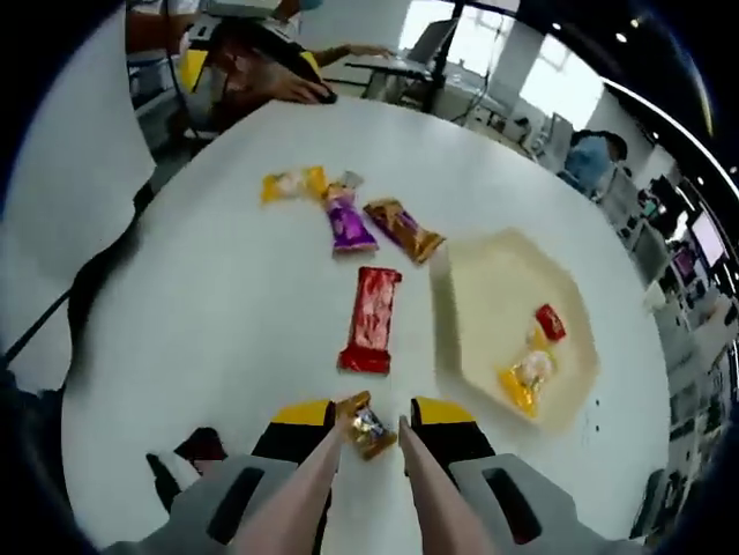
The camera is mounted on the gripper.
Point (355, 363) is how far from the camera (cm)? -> 18.5 centimetres
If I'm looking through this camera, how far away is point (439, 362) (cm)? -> 20.8 centimetres
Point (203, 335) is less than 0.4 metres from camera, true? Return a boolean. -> true
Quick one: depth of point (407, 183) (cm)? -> 40.9 centimetres
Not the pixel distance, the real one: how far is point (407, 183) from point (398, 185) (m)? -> 0.025 metres
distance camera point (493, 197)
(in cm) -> 47.4 centimetres
